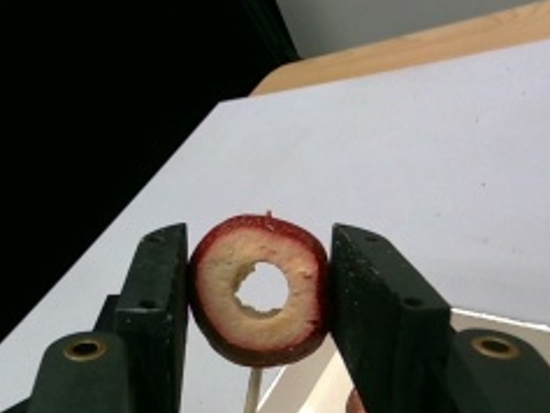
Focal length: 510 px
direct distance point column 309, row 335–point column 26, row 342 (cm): 41.6
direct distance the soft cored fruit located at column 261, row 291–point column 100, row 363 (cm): 25.2
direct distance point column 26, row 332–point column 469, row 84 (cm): 41.3
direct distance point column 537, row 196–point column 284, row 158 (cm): 20.4
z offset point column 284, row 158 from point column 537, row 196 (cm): 16.2
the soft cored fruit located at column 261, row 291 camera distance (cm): 31.2
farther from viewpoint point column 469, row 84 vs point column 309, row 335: point column 469, row 84
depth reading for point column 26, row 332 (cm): 43.1
